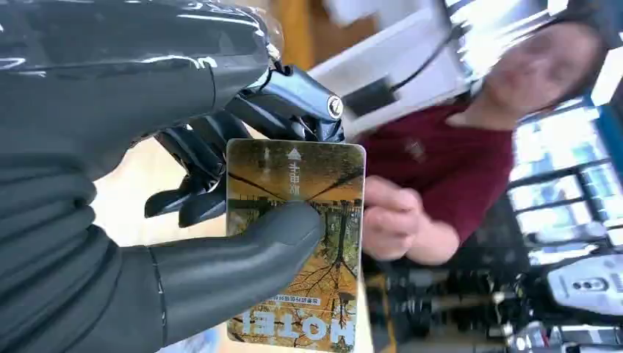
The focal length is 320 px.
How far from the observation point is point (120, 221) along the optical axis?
0.259m

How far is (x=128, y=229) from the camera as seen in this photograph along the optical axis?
263 mm
